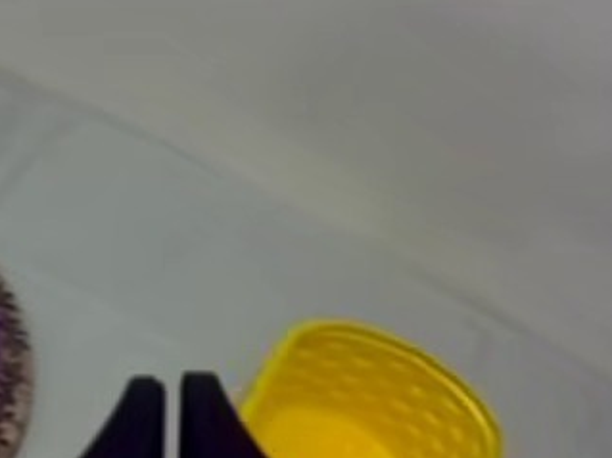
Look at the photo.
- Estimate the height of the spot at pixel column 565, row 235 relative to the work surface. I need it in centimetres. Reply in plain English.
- Measured up from the work surface, the spot at pixel column 565, row 235 is at 10.6 centimeters.
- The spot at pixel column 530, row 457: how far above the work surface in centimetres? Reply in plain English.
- Relative to the work surface, the height of the spot at pixel column 530, row 457 is 0.0 centimeters.
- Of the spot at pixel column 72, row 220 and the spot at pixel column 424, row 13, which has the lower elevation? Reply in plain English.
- Of the spot at pixel column 72, row 220 and the spot at pixel column 424, row 13, the spot at pixel column 72, row 220 is lower.
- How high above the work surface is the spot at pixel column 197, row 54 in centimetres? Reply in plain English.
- Measured up from the work surface, the spot at pixel column 197, row 54 is at 9.7 centimeters.
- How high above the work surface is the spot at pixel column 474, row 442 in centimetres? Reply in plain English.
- Measured up from the work surface, the spot at pixel column 474, row 442 is at 8.1 centimeters.
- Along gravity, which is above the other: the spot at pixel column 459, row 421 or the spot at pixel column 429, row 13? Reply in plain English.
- The one that's higher is the spot at pixel column 429, row 13.
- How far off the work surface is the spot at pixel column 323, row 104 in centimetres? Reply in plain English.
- The spot at pixel column 323, row 104 is 10.6 centimeters above the work surface.
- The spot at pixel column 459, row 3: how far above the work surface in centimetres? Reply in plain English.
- Measured up from the work surface, the spot at pixel column 459, row 3 is at 24.3 centimeters.
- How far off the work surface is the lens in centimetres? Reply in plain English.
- The camera is 51.3 centimeters above the work surface.
